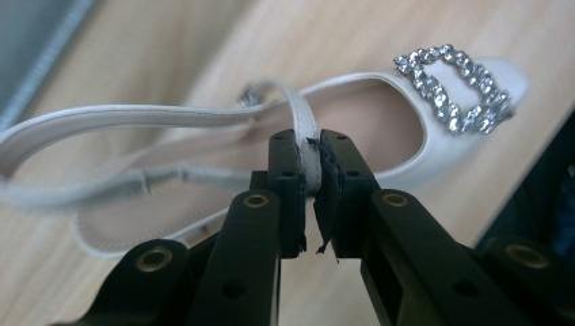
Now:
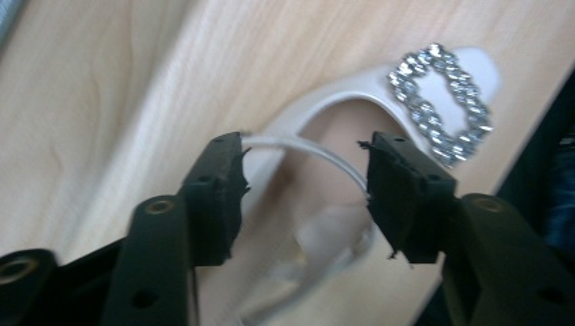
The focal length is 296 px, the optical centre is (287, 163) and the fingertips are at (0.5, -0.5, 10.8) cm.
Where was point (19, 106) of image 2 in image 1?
[78, 94]
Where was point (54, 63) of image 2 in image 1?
[115, 59]
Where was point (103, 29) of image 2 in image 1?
[161, 33]
